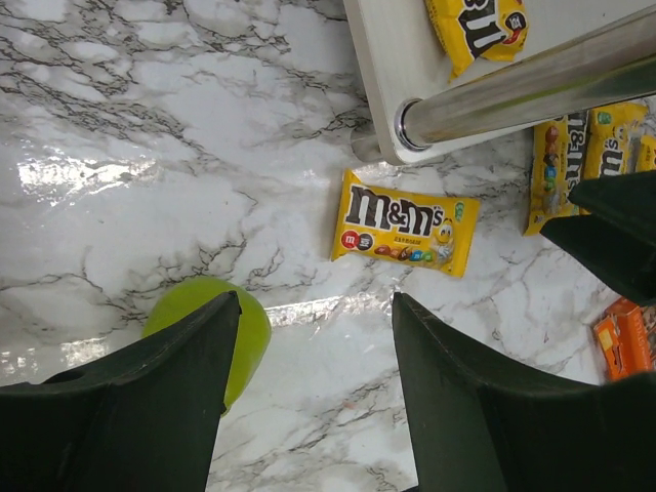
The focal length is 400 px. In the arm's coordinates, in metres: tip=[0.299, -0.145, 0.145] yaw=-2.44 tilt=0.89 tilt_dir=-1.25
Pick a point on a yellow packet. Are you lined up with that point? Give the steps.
Yellow packet: at (424, 231)
Spot straight below the gripper: (240, 267)
Gap right in the image ≈ 0.132 m
Gap up in the image ≈ 0.023 m
Image right, in the arm's axes = (cos(yaw), sin(yaw)) = (cos(-2.44), sin(-2.44)) = (-0.764, -0.645)
Image up, in the arm's axes = (-sin(yaw), cos(yaw)) = (0.645, -0.764)
Move = gap right × image right + gap up × image up = 0.132 × (-0.764, -0.645) + 0.023 × (0.645, -0.764) = (-0.086, -0.103) m
Goal = tip + move = (0.299, -0.145) + (-0.086, -0.103) = (0.213, -0.248) m
Length of the move = √((-0.086)² + (-0.103)²) = 0.134 m
Lined up (within 0.02 m)? 0.134 ≥ 0.02, so no
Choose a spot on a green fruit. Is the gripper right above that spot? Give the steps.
Green fruit: at (192, 292)
Spot straight below the gripper: (240, 267)
Gap right in the image ≈ -0.035 m
Gap up in the image ≈ -0.009 m
Image right, in the arm's axes = (cos(yaw), sin(yaw)) = (cos(-2.44), sin(-2.44)) = (-0.764, -0.645)
Image up, in the arm's axes = (-sin(yaw), cos(yaw)) = (0.645, -0.764)
Move = gap right × image right + gap up × image up = -0.035 × (-0.764, -0.645) + (-0.009) × (0.645, -0.764) = (0.021, 0.029) m
Goal = tip + move = (0.299, -0.145) + (0.021, 0.029) = (0.320, -0.116) m
Length of the move = √(0.021² + 0.029²) = 0.036 m
Lined up (within 0.02 m)? 0.036 ≥ 0.02, so no
